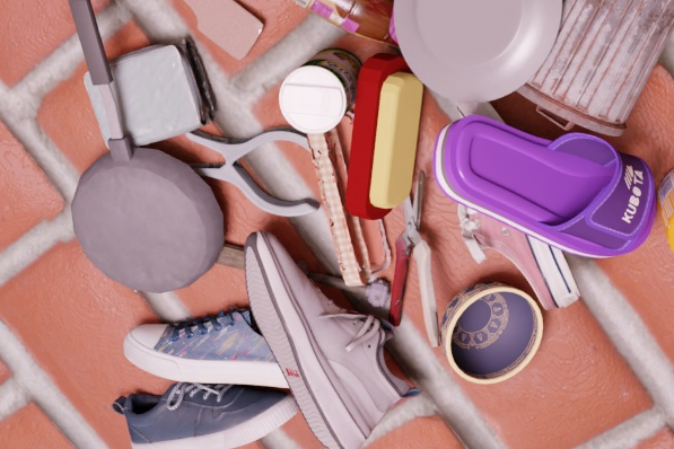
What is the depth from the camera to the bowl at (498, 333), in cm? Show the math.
Opposite edges: (440, 331), (543, 331)
Real size parallel to the image plane ≈ 11.2 cm
Apparent size = 543 − 440 = 103 px
Focal length ≈ 1040 px
Distance = focal length × real size / apparent size = 1040 × 11.2 / 103 = 113.1 cm
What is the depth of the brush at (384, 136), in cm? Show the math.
Opposite edges: (394, 54), (376, 219)
Real size parallel to the image plane ≈ 17.2 cm
Apparent size = √((394 − 376)² + (219 − 54)²) = 166 px
Distance = focal length × real size / apparent size = 1040 × 17.2 / 166 = 107.8 cm
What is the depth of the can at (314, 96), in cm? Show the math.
Opposite edges: (320, 50), (320, 134)
Real size parallel to the image plane ≈ 8.5 cm
Apparent size = 134 − 50 = 84 px
Distance = focal length × real size / apparent size = 1040 × 8.5 / 84 = 105.2 cm
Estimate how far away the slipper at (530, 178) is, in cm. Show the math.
Opposite edges: (433, 157), (655, 212)
Real size parallel to the image plane ≈ 21.7 cm
Apparent size = √((655 − 433)² + (212 − 157)²) = 229 px
Distance = focal length × real size / apparent size = 1040 × 21.7 / 229 = 98.6 cm
